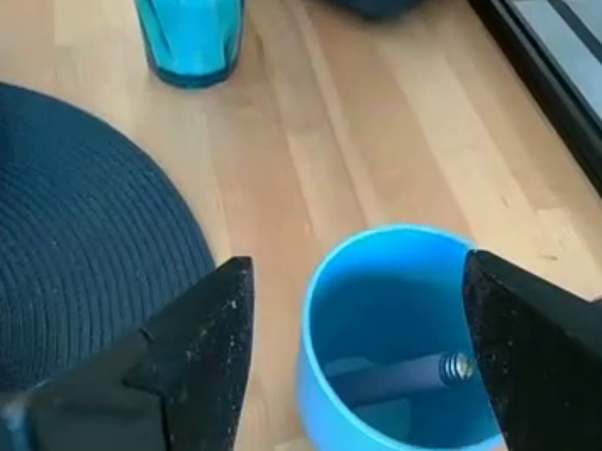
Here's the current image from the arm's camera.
- the metal spoon at (407, 377) distance to camera (cm): 20.0
- L/R offset to the metal spoon at (407, 377) (cm; positive means right): +3.0
- the metal spoon at (407, 377) vertical misalignment, end effector frame (cm; count down as positive): +7.8
